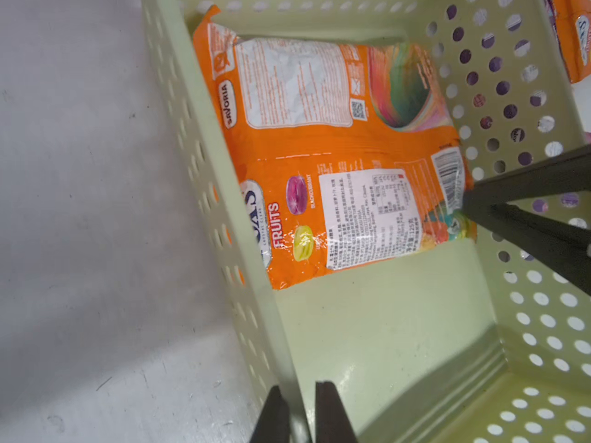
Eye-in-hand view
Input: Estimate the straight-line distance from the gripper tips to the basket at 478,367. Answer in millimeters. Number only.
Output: 201
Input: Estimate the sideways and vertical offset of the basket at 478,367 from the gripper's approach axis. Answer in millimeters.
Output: 140 right, 109 down
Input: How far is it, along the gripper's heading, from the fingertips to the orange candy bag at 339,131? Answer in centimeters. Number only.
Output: 11.6
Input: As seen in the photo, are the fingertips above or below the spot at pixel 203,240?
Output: below
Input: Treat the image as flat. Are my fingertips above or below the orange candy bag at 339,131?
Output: below
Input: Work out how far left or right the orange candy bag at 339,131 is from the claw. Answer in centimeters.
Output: 3.0 right
